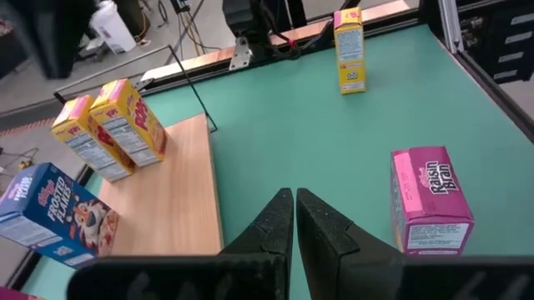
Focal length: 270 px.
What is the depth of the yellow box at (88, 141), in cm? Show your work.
Physical size ≈ 13.0 cm
Edge pixels: (65, 104), (112, 180)
Size in pixels = √((112 − 65)² + (180 − 104)²) = 89 px
Distance = focal length × physical size / size in pixels = 270 × 13.0 / 89 = 39.4 cm
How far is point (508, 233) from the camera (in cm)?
26.8
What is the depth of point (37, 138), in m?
2.787
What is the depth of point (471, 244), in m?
0.271
